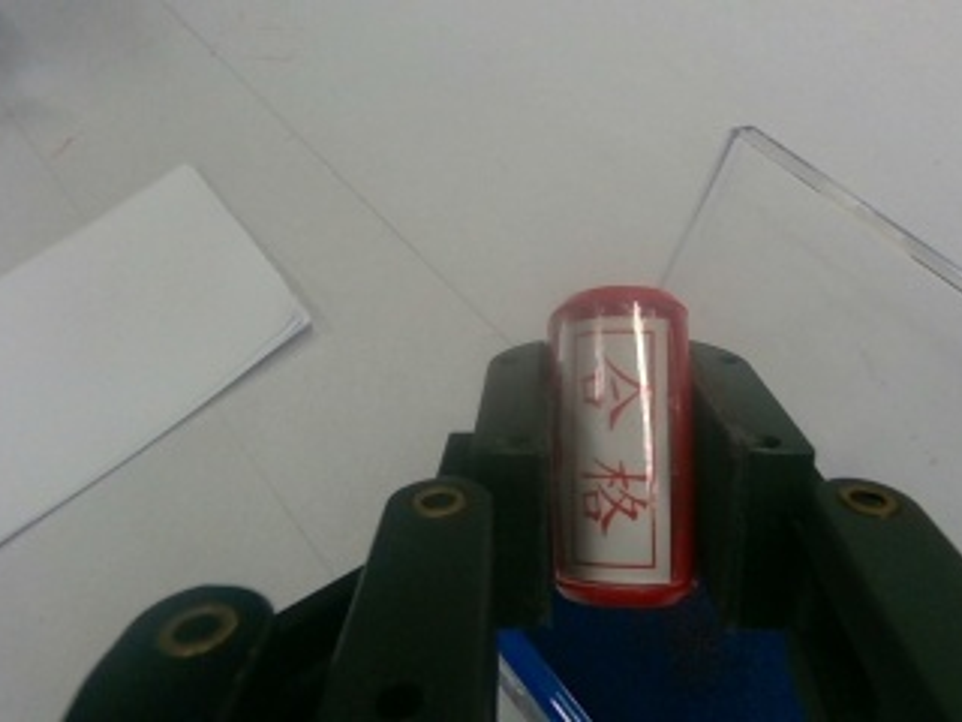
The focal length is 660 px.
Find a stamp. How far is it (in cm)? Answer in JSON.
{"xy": [617, 443], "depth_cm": 8.8}
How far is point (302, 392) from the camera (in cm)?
22.8
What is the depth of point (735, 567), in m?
0.077
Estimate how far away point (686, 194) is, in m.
0.261
